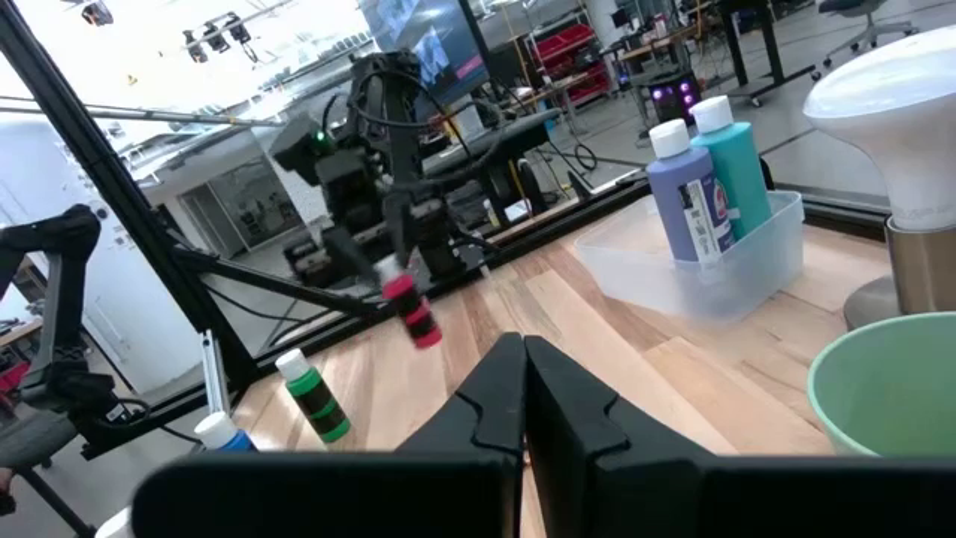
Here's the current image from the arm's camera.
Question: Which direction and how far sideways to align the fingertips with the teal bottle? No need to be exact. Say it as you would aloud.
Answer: One hundred eighty-seven millimetres to the right

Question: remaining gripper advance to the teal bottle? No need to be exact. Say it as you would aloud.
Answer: Three hundred one millimetres

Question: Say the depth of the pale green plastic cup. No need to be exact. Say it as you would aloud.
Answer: One hundred eighty-four millimetres

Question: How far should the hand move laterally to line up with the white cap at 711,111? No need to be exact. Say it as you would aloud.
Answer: One hundred eighty-one millimetres to the right

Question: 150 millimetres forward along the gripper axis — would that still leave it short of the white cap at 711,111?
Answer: Yes

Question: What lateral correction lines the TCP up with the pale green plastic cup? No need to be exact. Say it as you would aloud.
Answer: One hundred forty-five millimetres to the right

